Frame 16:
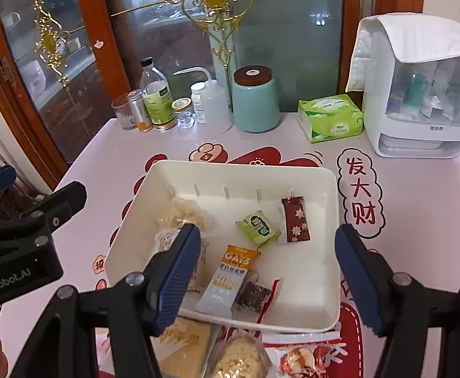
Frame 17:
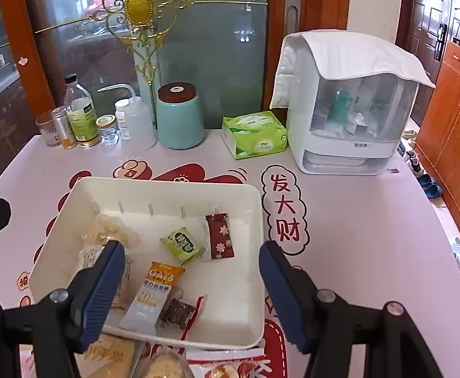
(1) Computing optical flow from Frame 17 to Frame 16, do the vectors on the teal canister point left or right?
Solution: Right
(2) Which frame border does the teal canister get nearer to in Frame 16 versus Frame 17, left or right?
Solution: Right
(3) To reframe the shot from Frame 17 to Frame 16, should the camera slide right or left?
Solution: Left
